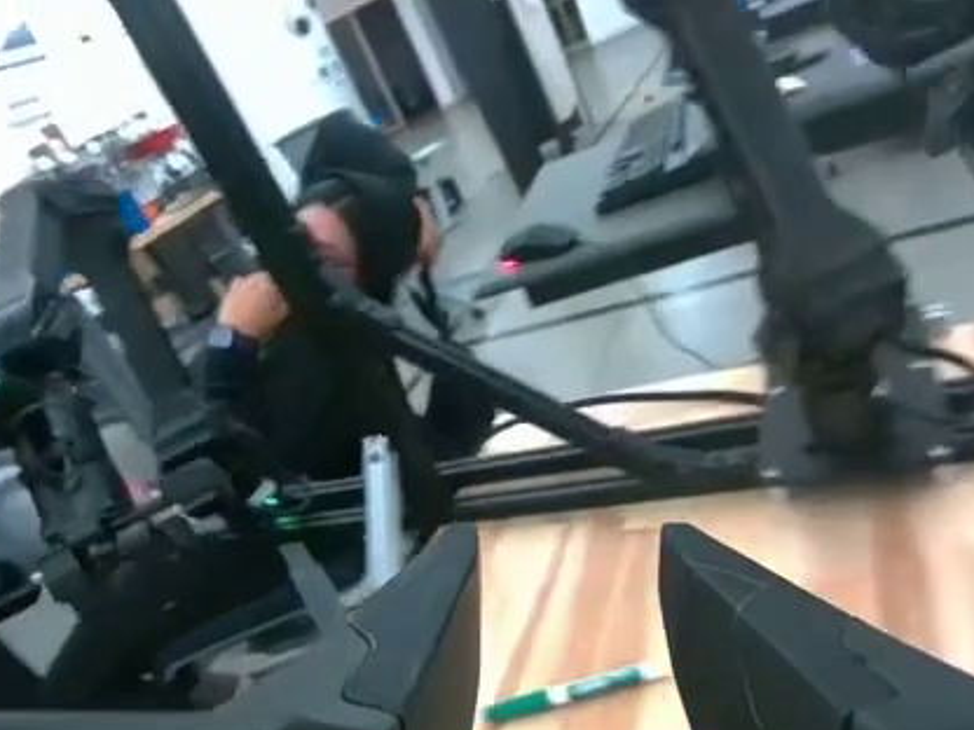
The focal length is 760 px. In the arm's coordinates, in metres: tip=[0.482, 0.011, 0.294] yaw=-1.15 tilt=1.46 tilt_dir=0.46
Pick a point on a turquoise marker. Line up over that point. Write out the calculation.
Turquoise marker: at (527, 705)
Going straight down, the gripper lands: below the image
Offset right in the image ≈ -0.097 m
Offset up in the image ≈ 0.251 m
Image right, in the arm's axes = (cos(yaw), sin(yaw)) = (cos(-1.15), sin(-1.15)) = (0.408, -0.913)
Image up, in the arm's axes = (-sin(yaw), cos(yaw)) = (0.913, 0.408)
Move = offset right × image right + offset up × image up = -0.097 × (0.408, -0.913) + 0.251 × (0.913, 0.408) = (0.190, 0.191) m
New position = tip + move = (0.482, 0.011) + (0.190, 0.191) = (0.672, 0.202) m
Distance to move = √(0.190² + 0.191²) = 0.269 m
Lined up to begin with (within 0.02 m)? 0.269 ≥ 0.02, so no
